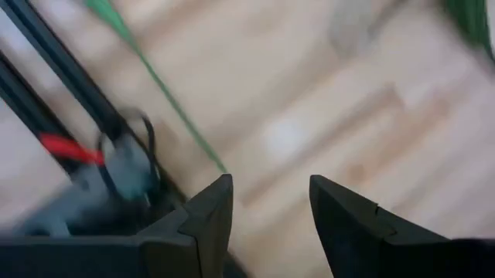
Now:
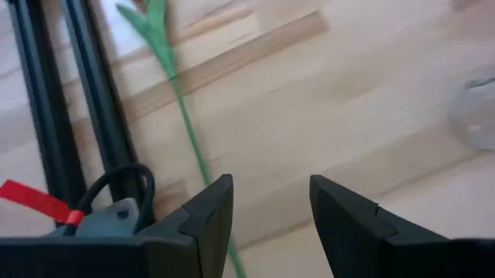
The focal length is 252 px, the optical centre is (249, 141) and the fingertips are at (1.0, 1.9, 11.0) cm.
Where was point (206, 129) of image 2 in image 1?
[167, 73]
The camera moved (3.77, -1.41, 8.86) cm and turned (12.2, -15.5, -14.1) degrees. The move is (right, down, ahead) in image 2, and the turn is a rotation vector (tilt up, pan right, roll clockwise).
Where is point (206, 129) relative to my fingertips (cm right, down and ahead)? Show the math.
Same point in image 1: (167, 73)
Lens distortion: small
Corrected for the turn = (167, 73) rotated by (-12.2, 15.5, 14.1) degrees = (250, 121)
Disparity in x = 250 - 206 = 44 px
Pixels from centre = 250 - 249 = 1 px
Depth = (focal length × move right - pixels from centre × move ahead) / disparity = (252 × 3.77 - 1 × 8.86) / 44 = (950.04 - 8.86) / 44 = 941.18 / 44 = 21.4 cm
Right of the camera = (x - centre x) × depth / focal length = (206 - 249) × 21.4 / 252 = -3.7 cm
Down from the camera = (y - centre y) × depth / focal length = (129 - 141) × 21.4 / 252 = -1.0 cm
Offset = (right, down, depth) - fingertips = (-3.7, -1.0, 21.4) - (1.0, 1.9, 11.0) = (-4.7, -2.9, 10.4) cm
Between the fingers? no
